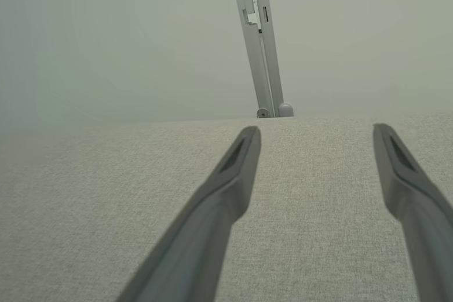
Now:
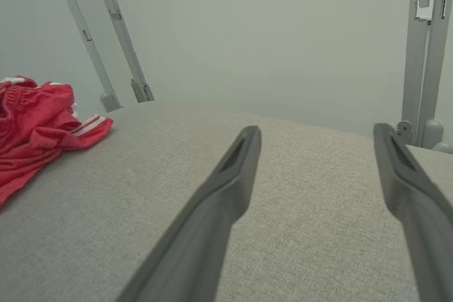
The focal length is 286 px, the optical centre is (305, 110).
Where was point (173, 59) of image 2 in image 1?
[16, 95]
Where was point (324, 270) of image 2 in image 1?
[166, 199]
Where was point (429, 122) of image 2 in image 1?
[281, 105]
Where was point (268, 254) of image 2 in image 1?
[122, 203]
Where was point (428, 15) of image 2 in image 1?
[256, 21]
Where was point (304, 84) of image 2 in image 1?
[168, 93]
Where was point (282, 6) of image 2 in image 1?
[130, 24]
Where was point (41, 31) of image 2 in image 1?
out of view
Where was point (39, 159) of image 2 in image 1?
out of view
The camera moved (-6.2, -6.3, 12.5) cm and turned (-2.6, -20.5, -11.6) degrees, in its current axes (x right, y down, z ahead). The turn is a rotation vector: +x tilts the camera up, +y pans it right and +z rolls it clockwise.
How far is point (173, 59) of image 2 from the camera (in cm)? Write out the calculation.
Same point in image 1: (16, 95)
Lens distortion: too large to triangulate
Estimated depth ≈ 95.8 cm
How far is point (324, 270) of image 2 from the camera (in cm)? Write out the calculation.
Same point in image 1: (166, 199)
Lens distortion: small
With the camera's turn undone = (166, 199) rotated by (2.6, 20.5, 11.6) degrees = (266, 160)
Parallax in y = 160 − 270 = -110 px
Pixels from centre = 160 − 110 = 50 px
Depth = (focal length × move down − pixels from centre × move ahead) / parallax = (286 × (-6.3) − 50 × 12.5) / (-110) = (-1801.8 − 625) / (-110) = -2426.8 / (-110) = 22.1 cm
